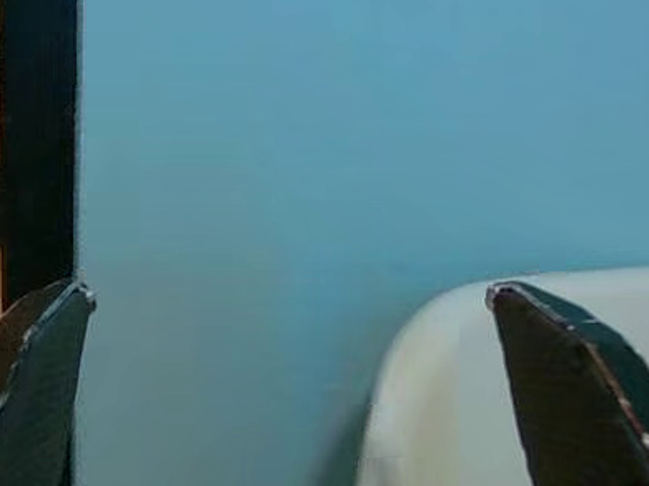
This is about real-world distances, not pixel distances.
point (188, 85) → point (287, 252) length = 0.08 metres.
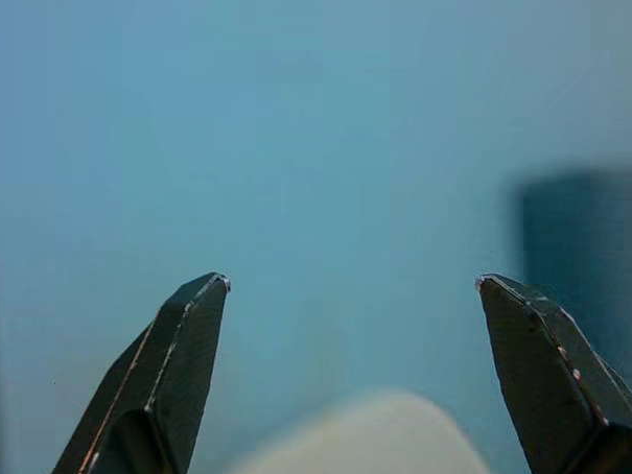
point (527, 328) → point (515, 375) length = 0.01 metres.
